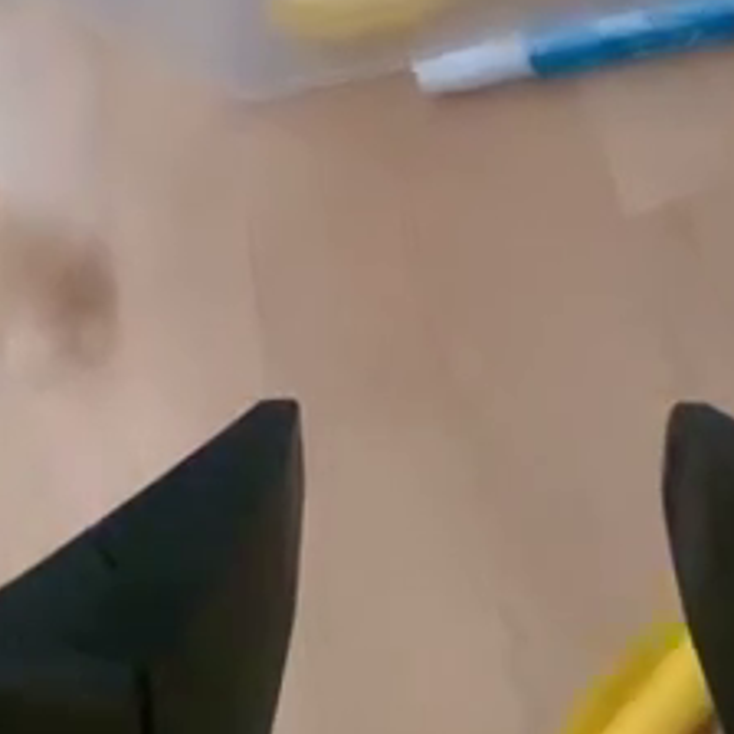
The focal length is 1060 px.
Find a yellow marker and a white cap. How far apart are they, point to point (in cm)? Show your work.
Yellow marker: at (371, 1), depth ~ 24.4 cm
White cap: at (489, 63), depth ~ 24.9 cm
Gap in the image plane ~ 3.1 cm
Depth gap = 24.9 - 24.4 = 0.5 cm
Distance = sqrt(gap in the image plane**2 + depth gap**2) = sqrt(3.1**2 + 0.5**2) = 3.1 cm
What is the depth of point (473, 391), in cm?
22.7
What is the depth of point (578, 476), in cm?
20.7
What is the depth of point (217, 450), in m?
0.090
